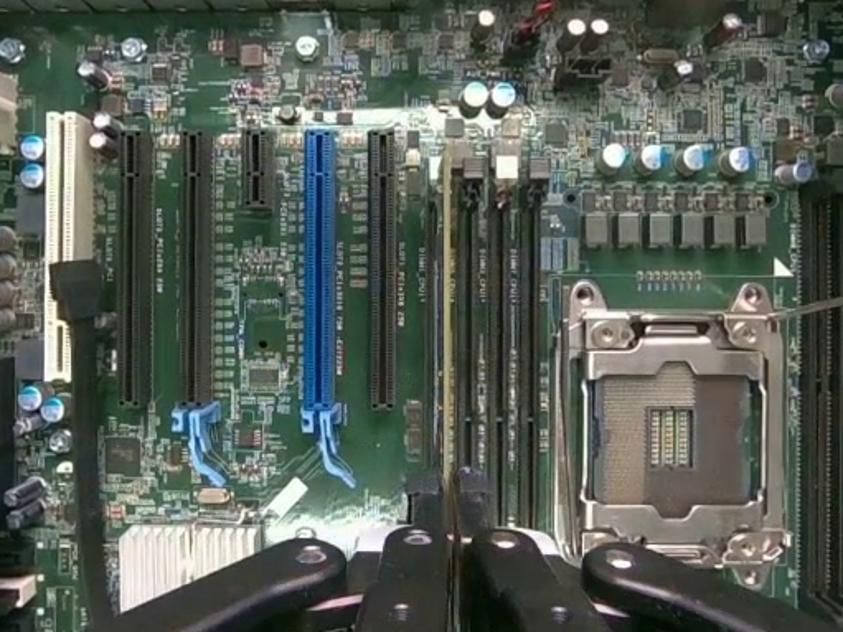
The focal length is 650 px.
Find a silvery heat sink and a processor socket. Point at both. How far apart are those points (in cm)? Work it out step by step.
Silvery heat sink: at (187, 558), depth ≈ 21.0 cm
Processor socket: at (673, 426), depth ≈ 21.6 cm
Gap across the image ≈ 16.6 cm
Depth gap = 21.6 − 21.0 = 0.6 cm
Distance = √(gap across the image² + depth gap²) = √(16.6² + 0.6²) = 16.6 cm
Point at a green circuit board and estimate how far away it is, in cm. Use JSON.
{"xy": [261, 299], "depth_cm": 21.9}
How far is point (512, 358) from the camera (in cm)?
21.6
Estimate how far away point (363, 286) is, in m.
0.22
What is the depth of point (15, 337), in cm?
22.0
